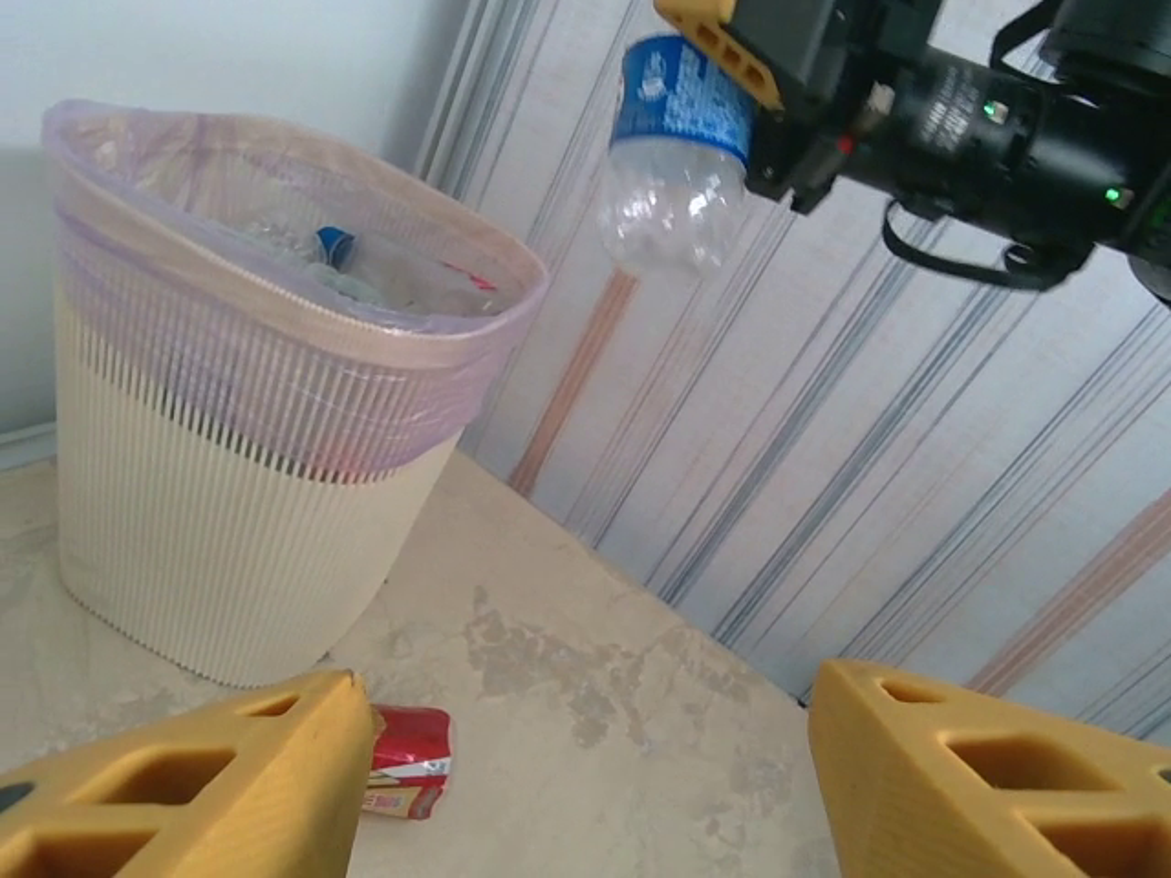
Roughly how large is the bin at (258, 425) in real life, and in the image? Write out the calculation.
Physical size ≈ 36.5 cm
Edge pixels: (73, 597), (332, 140)
Size in the image = sqrt((332 - 73)^2 + (597 - 140)^2) = 525 px
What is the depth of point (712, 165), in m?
0.286
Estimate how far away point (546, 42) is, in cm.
71.8
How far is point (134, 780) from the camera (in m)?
0.069
